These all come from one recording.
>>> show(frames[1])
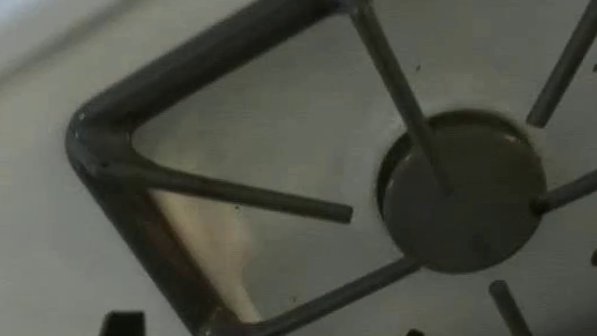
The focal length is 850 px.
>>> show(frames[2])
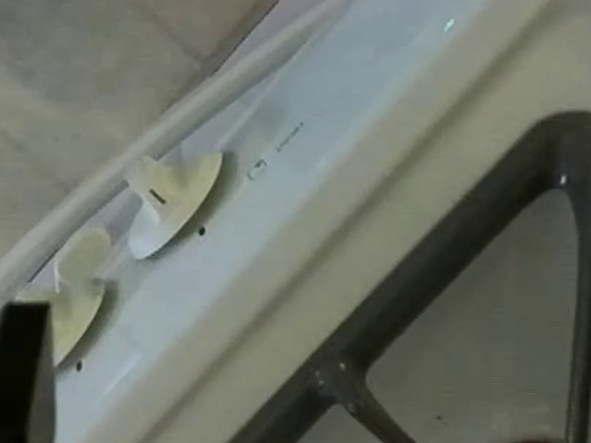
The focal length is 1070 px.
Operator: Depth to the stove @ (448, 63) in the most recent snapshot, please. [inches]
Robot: The stove @ (448, 63) in the most recent snapshot sits about 14.7 inches away.
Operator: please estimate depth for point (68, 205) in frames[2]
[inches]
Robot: Roughly 20.8 inches.
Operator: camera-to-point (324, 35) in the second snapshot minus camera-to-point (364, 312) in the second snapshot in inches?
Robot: 2.7 inches more distance.
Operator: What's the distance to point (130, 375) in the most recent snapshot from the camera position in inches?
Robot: That's 15.6 inches.
